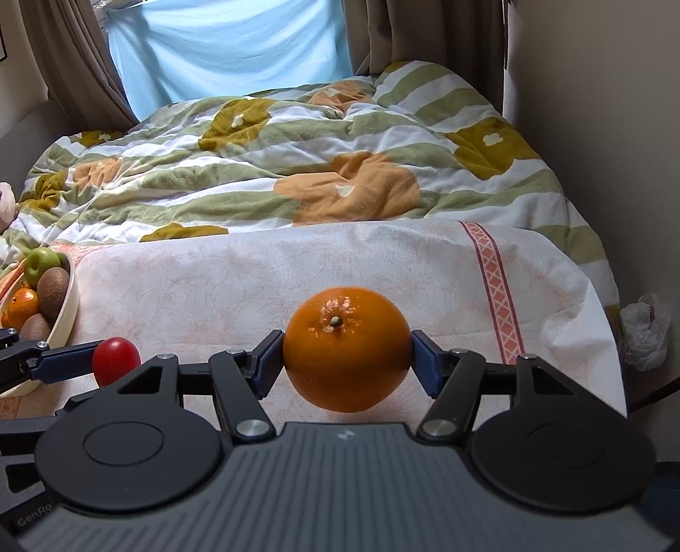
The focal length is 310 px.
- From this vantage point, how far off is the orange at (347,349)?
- That's 114 millimetres.
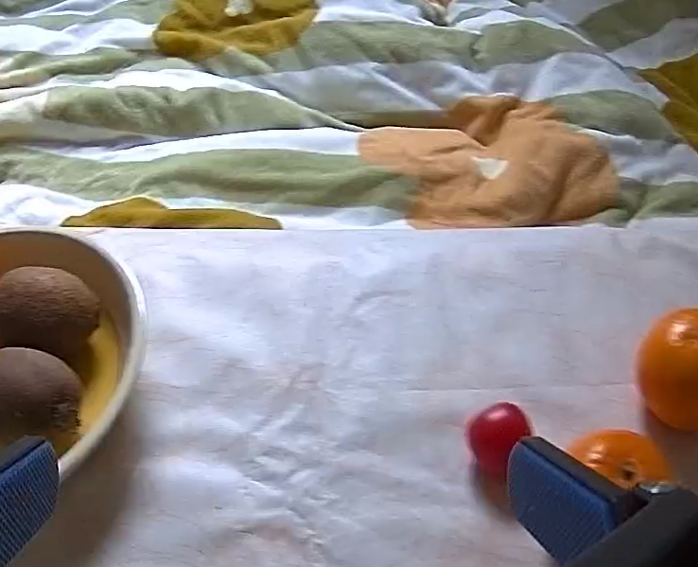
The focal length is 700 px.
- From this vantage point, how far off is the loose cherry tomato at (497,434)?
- That's 307 millimetres.
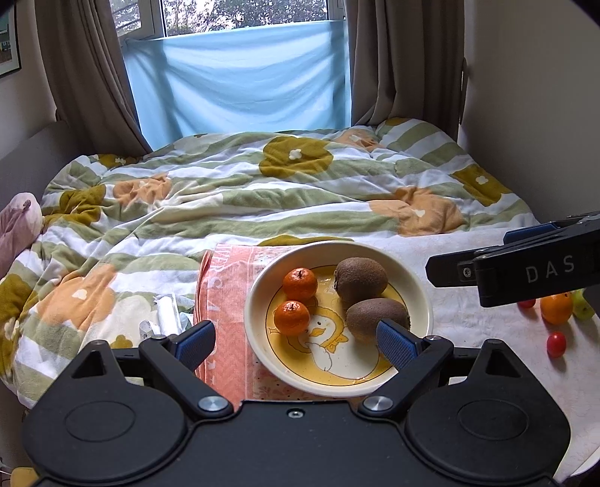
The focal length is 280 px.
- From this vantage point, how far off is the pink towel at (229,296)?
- That's 344 millimetres.
